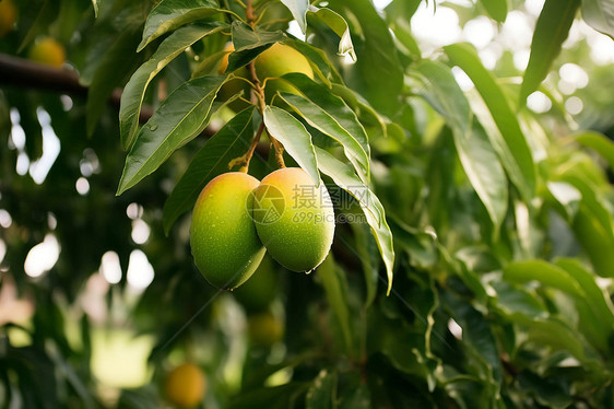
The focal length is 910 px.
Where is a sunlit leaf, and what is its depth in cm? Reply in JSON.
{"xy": [500, 118], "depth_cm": 96.6}
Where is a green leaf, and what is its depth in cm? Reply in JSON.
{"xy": [468, 139], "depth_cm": 94.5}
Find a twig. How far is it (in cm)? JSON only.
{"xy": [248, 153], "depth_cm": 71.4}
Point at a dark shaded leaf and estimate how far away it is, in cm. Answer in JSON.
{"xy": [210, 164], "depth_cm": 75.9}
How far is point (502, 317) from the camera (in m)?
0.98
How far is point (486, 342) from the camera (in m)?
0.94
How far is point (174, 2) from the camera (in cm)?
69.6
